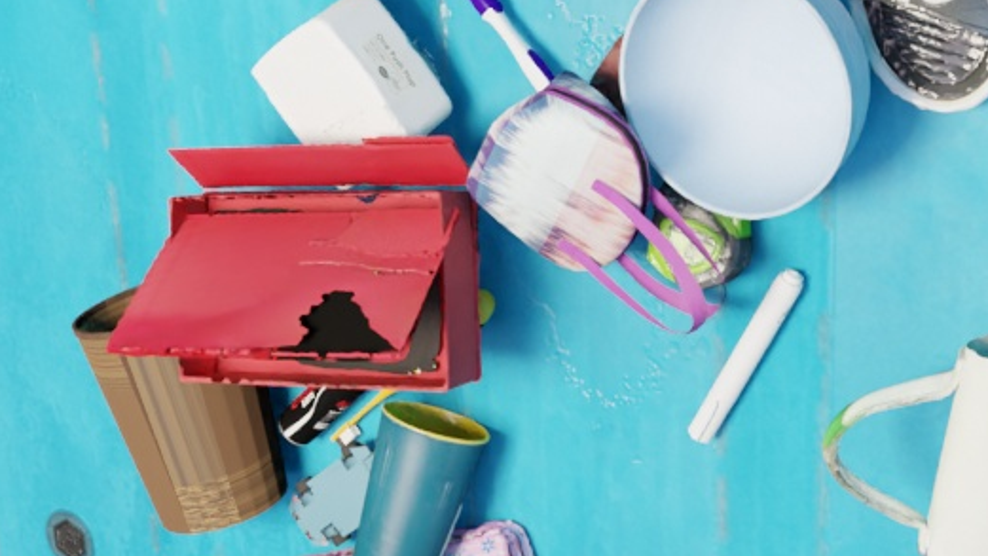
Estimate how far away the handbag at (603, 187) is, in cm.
105.8
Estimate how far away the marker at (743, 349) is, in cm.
109.6
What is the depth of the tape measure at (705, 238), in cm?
108.0
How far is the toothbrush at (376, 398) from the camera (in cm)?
123.7
